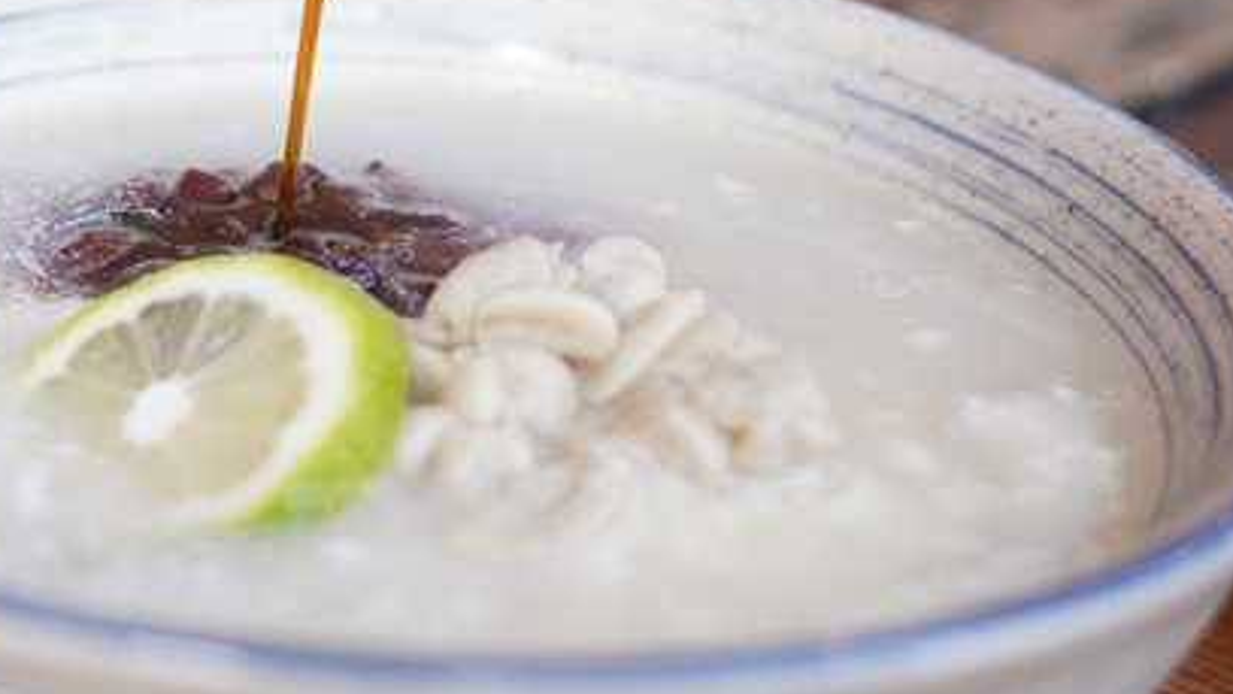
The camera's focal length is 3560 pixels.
**Question:** What's the lemon slice seen at [234, 389]'s width in mm? Return JSON.
**Answer:** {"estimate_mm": 37}

**Question:** Calculate the distance from the lemon slice seen at [234, 389] to the tofu pudding seen at [528, 437]. [mm] Return JSON.
**Answer:** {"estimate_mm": 29}

